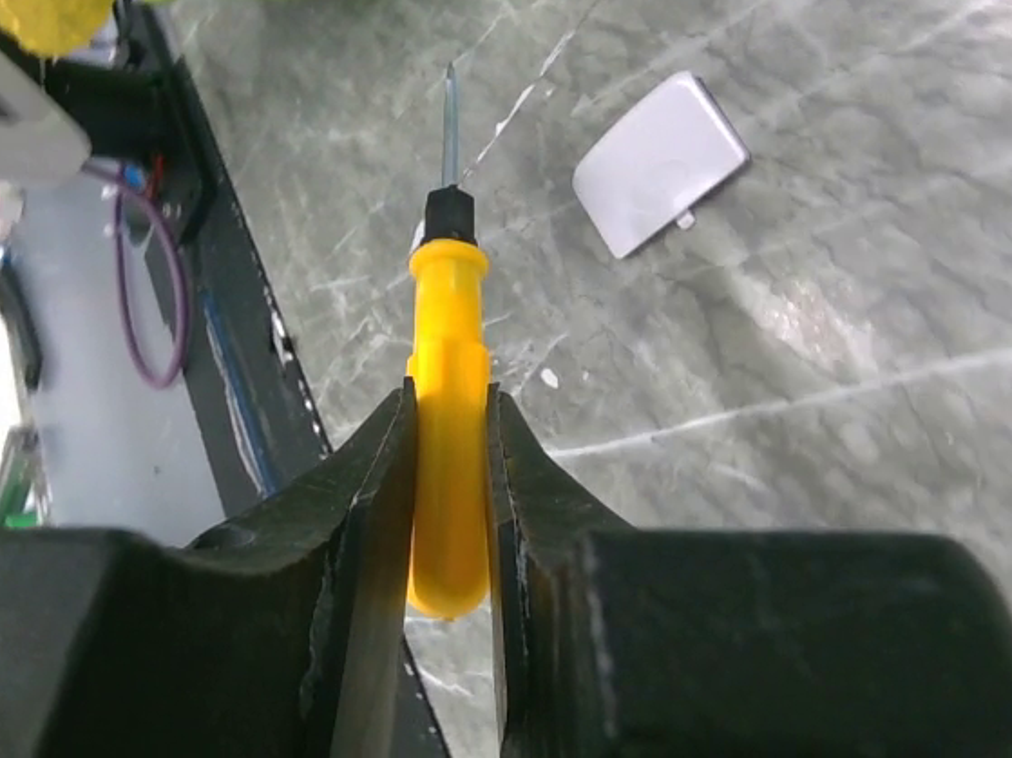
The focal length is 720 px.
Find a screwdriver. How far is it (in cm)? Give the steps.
Location: (449, 364)
Endpoints: (413, 341), (482, 341)
Apparent size = 482 − 413 = 69 px
True size ≈ 1.5 cm
Distance = focal length × true size / apparent size = 720 × 1.5 / 69 = 15.7 cm
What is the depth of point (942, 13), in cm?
15.8
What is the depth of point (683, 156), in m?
0.20
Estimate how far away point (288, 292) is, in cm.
37.0
